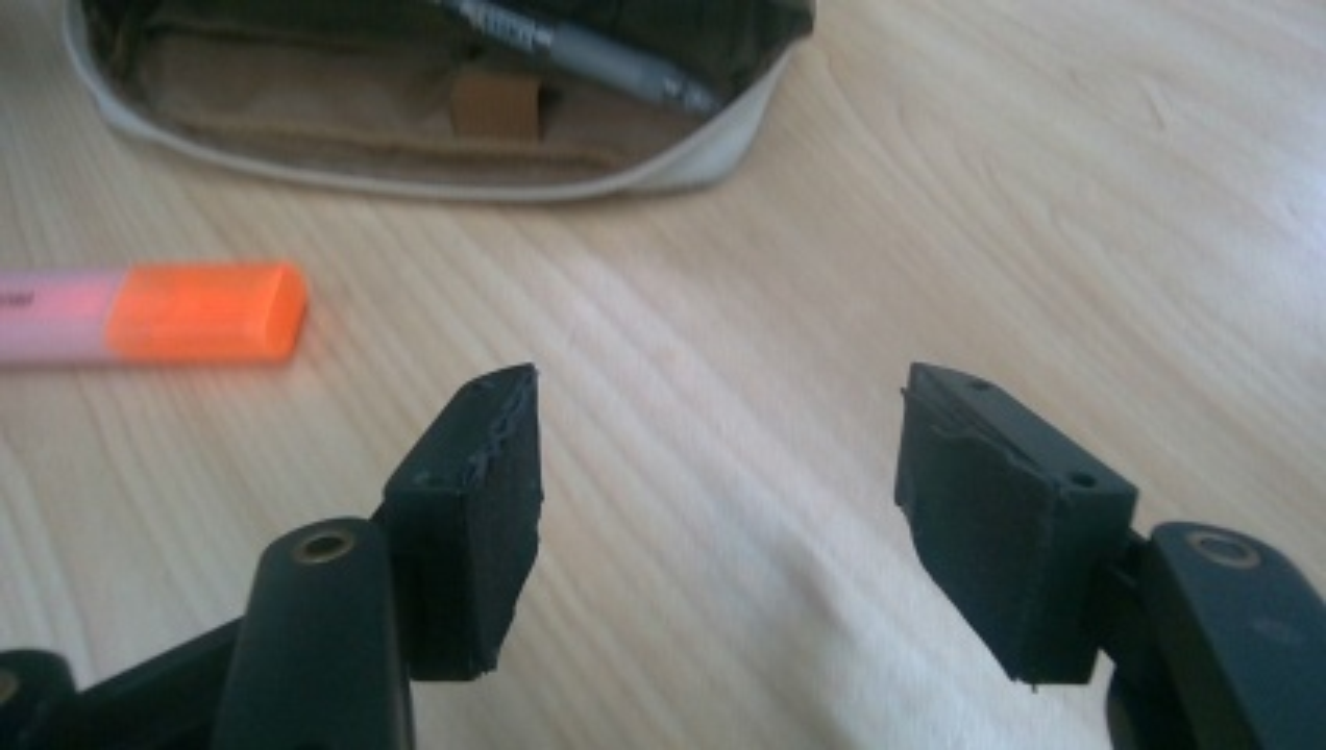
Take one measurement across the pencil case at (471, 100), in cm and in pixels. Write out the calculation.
Real size: about 19.3 cm
Opposite edges: (95, 100), (767, 100)
Size in the image = 767 - 95 = 672 px
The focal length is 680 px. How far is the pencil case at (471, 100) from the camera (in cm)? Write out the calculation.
Depth = focal length * real size / size in the image = 680 * 19.3 / 672 = 19.5 cm
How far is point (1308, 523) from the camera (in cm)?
14.3
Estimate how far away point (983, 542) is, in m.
0.081
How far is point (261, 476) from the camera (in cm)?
15.7
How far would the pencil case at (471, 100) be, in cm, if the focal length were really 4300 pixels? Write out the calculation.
Depth = focal length * real size / size in the image = 4300 * 19.3 / 672 = 123.5 cm
